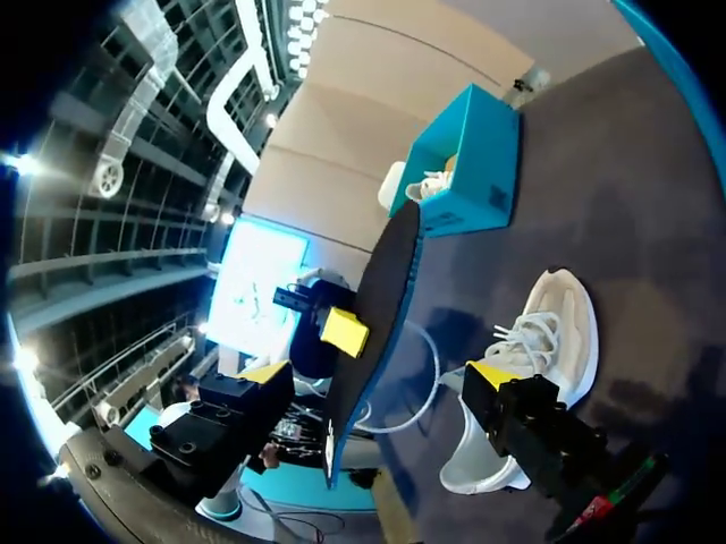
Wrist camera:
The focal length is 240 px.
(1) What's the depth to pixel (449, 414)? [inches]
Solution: 15.1 inches
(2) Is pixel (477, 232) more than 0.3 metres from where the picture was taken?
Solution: Yes
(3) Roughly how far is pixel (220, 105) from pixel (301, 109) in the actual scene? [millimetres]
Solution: 3187 millimetres
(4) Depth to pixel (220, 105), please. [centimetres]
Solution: 292.8 centimetres
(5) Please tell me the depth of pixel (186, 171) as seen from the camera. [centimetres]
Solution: 360.6 centimetres
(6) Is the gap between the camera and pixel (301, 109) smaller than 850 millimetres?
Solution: No
